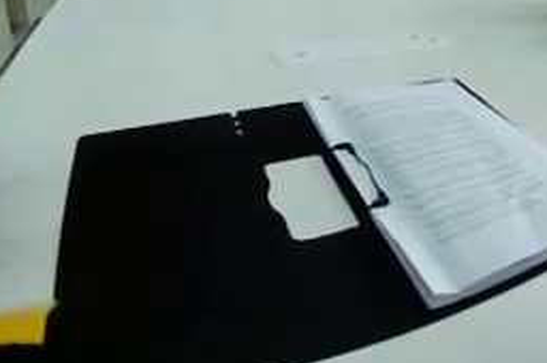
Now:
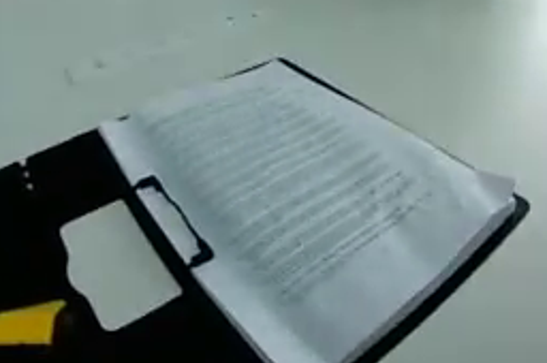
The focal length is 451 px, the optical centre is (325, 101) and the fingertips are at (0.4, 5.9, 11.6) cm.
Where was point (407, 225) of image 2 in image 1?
[532, 212]
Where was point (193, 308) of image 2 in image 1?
[365, 236]
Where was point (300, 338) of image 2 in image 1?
[441, 267]
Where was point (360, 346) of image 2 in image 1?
[481, 282]
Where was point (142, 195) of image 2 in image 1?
[337, 154]
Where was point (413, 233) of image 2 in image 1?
[535, 218]
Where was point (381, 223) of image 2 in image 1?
[513, 206]
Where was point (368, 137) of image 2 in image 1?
[515, 147]
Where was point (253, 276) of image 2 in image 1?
[417, 221]
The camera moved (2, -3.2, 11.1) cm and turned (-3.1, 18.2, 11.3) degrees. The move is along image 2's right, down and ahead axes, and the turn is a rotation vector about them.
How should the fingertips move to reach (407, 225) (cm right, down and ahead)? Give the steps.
Same point in image 1: (532, 212)
Lens distortion: noticeable, but triangulation still works here
With the camera's turn undone = (532, 212) rotated by (3.1, -18.2, -11.3) degrees = (389, 153)
Disparity in y = 153 - 225 = -72 px
Pixels from centre = 153 - 101 = 52 px
Depth = (focal length · move down - pixels from centre · move ahead) / disparity = (451 · (-3.2) - 52 · 11.1) / (-72) = (-1443.2 - 577.2) / (-72) = -2020.4 / (-72) = 28.1 cm
Right of the camera ≈ 5.3 cm
Down from the camera ≈ 8.0 cm
From the fingertips = (right, down, depth) - fingertips = (5.3, 8.0, 28.1) - (0.4, 5.9, 11.6) = (4.9, 2.1, 16.5) cm
If I closed now, would that point be between the fingertips? no
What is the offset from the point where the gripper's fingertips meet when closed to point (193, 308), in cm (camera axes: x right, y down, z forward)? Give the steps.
Same point in image 1: (365, 236)
Lens distortion: too large to triangulate
Depth ≈ 24.3 cm
Right of the camera ≈ -7.9 cm
Down from the camera ≈ 12.5 cm
From the fingertips = (right, down, depth) - fingertips = (-7.9, 12.5, 24.3) - (0.4, 5.9, 11.6) = (-8.3, 6.6, 12.7) cm
If I closed now, would that point be between the fingertips? no
